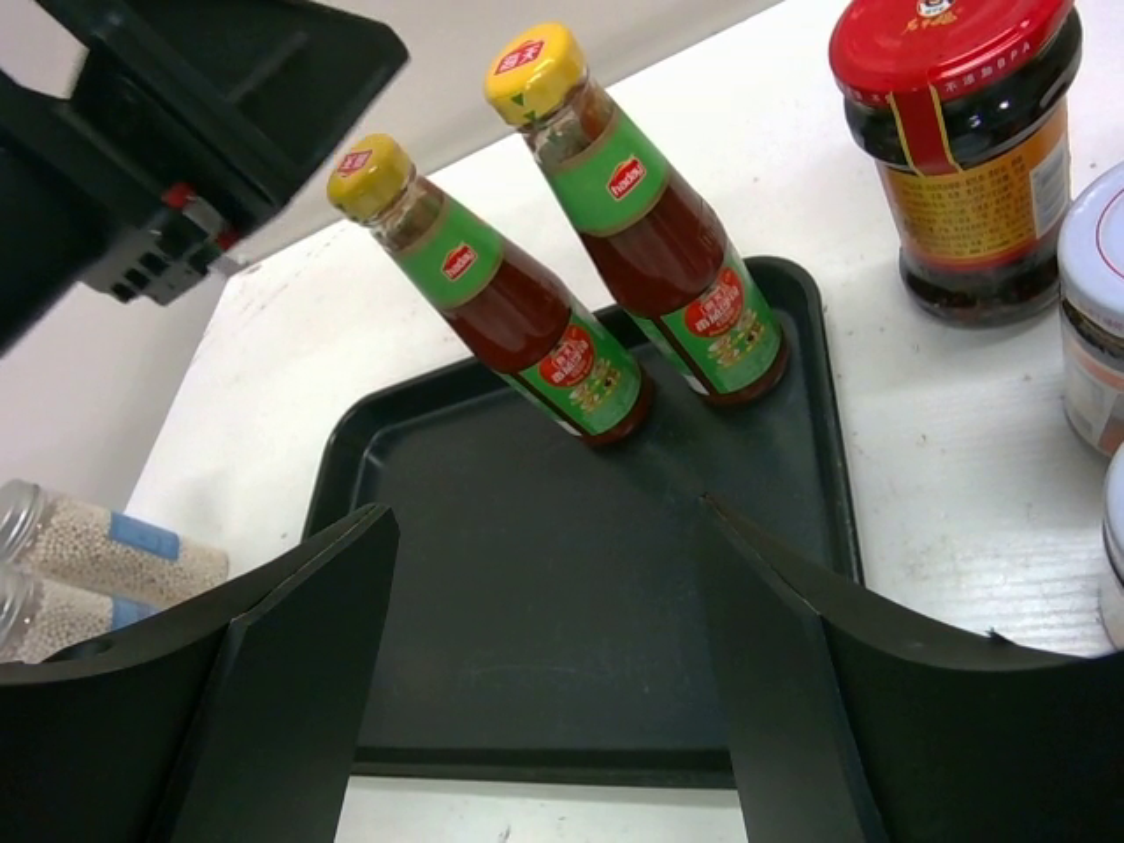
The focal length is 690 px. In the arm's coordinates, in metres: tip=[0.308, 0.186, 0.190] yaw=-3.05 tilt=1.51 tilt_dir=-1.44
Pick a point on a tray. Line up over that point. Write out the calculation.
Tray: at (545, 657)
Going straight down, the gripper lands at: (804, 691)
Error right in the picture ≈ -0.119 m
Error up in the picture ≈ 0.035 m
Picture right, in the arm's axes = (cos(yaw), sin(yaw)) = (cos(-3.05), sin(-3.05)) = (-0.996, -0.091)
Picture up, in the arm's axes = (-sin(yaw), cos(yaw)) = (0.091, -0.996)
Move = error right × picture right + error up × picture up = -0.119 × (-0.996, -0.091) + 0.035 × (0.091, -0.996) = (0.122, -0.024) m
Target = tip + move = (0.308, 0.186) + (0.122, -0.024) = (0.430, 0.162) m
Distance to move = √(0.122² + (-0.024)²) = 0.124 m
Already lined up (within 0.02 m)? 0.124 ≥ 0.02, so no
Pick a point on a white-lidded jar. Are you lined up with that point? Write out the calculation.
White-lidded jar: at (1091, 246)
Going straight down, the gripper lands at: (804, 691)
Error right in the picture ≈ 0.128 m
Error up in the picture ≈ 0.076 m
Picture right, in the arm's axes = (cos(yaw), sin(yaw)) = (cos(-3.05), sin(-3.05)) = (-0.996, -0.091)
Picture up, in the arm's axes = (-sin(yaw), cos(yaw)) = (0.091, -0.996)
Move = error right × picture right + error up × picture up = 0.128 × (-0.996, -0.091) + 0.076 × (0.091, -0.996) = (-0.121, -0.087) m
Target = tip + move = (0.308, 0.186) + (-0.121, -0.087) = (0.187, 0.099) m
Distance to move = √((-0.121)² + (-0.087)²) = 0.149 m
Lined up (within 0.02 m)? 0.149 ≥ 0.02, so no
